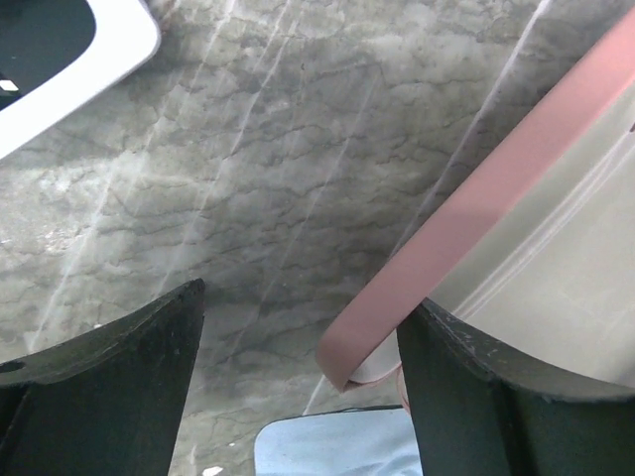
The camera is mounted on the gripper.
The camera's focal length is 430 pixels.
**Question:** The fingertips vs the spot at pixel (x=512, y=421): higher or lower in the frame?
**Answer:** higher

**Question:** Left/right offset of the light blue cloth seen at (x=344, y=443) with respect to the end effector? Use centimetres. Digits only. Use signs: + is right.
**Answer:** +1.9

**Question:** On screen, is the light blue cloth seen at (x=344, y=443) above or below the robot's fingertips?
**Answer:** below

